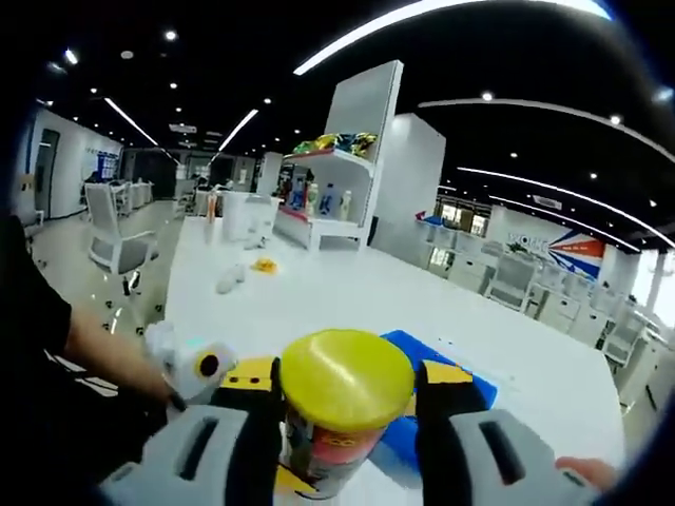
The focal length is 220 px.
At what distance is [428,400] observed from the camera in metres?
0.069

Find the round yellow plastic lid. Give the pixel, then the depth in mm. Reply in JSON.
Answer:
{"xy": [346, 377], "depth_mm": 88}

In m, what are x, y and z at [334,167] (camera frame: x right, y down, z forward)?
(-0.086, -0.543, 1.313)

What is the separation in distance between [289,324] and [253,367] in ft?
1.352

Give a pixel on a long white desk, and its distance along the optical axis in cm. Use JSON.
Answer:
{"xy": [349, 306], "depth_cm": 61.8}

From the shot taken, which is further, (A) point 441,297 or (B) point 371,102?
(B) point 371,102

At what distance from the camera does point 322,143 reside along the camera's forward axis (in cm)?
119.6

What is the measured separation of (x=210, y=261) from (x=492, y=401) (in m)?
0.867

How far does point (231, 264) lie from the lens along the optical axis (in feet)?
2.357

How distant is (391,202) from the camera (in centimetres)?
289.9

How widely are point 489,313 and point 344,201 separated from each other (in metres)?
0.965

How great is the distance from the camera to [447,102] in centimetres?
229.1

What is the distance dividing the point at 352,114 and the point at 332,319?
1437mm

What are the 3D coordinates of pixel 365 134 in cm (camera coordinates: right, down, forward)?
(9.9, -70.6, 117.4)

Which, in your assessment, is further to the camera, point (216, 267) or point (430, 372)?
point (216, 267)

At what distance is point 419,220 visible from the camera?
108.42 inches

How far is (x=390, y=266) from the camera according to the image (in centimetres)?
115.3

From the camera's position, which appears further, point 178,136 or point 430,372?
point 178,136

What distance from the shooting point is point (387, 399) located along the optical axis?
81mm
